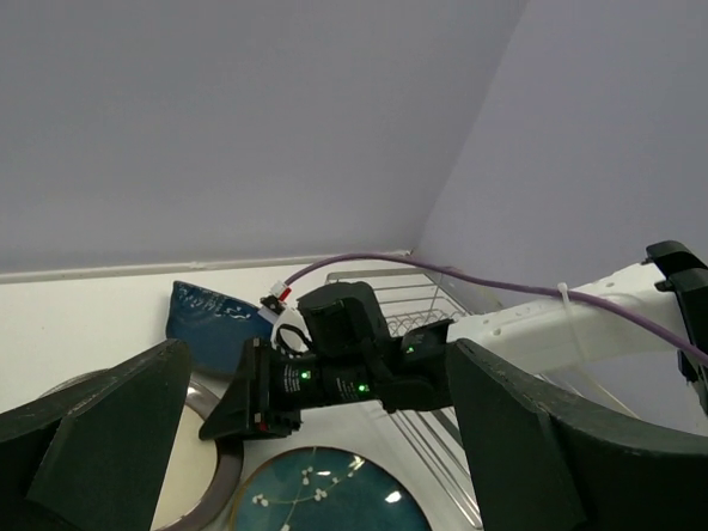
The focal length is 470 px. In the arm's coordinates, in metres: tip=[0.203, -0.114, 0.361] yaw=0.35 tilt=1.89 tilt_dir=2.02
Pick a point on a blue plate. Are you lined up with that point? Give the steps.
Blue plate: pixel (321, 508)
Where the gripper would land, going straight down: below the picture
Gap right in the picture ≈ 0.097 m
Gap up in the picture ≈ 0.181 m
Picture right, in the arm's axes = (cos(yaw), sin(yaw)) = (cos(0.35), sin(0.35)) = (0.939, 0.343)
Picture up, in the arm's axes = (-sin(yaw), cos(yaw)) = (-0.343, 0.939)
Move = gap right * picture right + gap up * picture up = 0.097 * (0.939, 0.343) + 0.181 * (-0.343, 0.939) = (0.029, 0.203) m
Goal = tip + move = (0.203, -0.114) + (0.029, 0.203) = (0.232, 0.089) m
Distance to move = sqrt(0.029^2 + 0.203^2) = 0.205 m
Lined up (within 0.02 m)? 0.205 >= 0.02, so no
